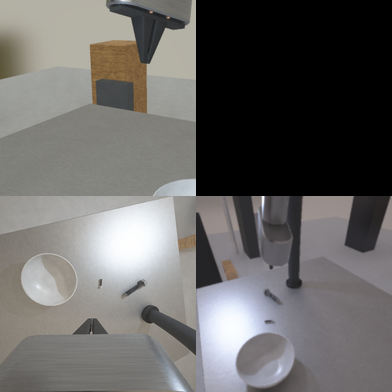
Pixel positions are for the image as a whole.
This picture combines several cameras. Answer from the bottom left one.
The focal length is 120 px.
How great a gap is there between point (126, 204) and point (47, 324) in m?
1.360

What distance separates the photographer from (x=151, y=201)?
47.6 centimetres

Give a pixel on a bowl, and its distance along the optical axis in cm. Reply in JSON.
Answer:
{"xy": [49, 279], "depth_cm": 42.4}

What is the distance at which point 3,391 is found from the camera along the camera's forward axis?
0.063 m

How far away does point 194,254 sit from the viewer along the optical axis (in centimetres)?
152.7

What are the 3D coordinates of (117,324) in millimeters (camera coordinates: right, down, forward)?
(91, 141, 540)

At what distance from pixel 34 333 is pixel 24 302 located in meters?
0.126

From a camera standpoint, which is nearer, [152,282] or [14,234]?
[14,234]

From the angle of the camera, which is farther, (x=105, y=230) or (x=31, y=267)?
(x=105, y=230)

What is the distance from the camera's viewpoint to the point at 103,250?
1.513 ft

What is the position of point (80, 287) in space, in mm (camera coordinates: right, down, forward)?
(-71, -26, 463)

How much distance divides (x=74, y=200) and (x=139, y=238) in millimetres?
922

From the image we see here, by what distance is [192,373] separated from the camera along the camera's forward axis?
1987mm

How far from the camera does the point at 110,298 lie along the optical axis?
50.8cm

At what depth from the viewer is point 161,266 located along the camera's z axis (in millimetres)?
545

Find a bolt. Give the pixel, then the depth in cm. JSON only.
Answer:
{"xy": [100, 283], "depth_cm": 47.4}

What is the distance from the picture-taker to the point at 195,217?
4.678 feet

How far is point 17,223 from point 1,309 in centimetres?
92.7
